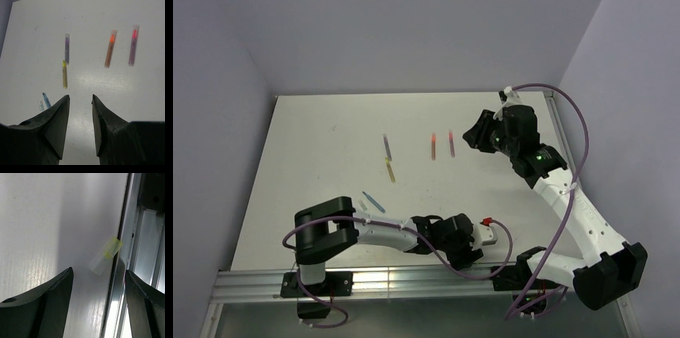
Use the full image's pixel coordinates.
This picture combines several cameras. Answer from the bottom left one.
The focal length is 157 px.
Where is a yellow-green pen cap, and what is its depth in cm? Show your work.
Position in the image: (106, 256)
Opposite edges: (94, 272), (118, 240)
Size in the image = √((118 - 94)² + (272 - 240)²) = 40 px
True size ≈ 4.1 cm
Distance from the camera = focal length × true size / size in the image = 157 × 4.1 / 40 = 16.1 cm
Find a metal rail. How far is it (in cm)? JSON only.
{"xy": [145, 249], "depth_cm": 16.2}
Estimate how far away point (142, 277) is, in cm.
16.4
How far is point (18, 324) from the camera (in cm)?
5.7
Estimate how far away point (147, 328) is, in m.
0.07
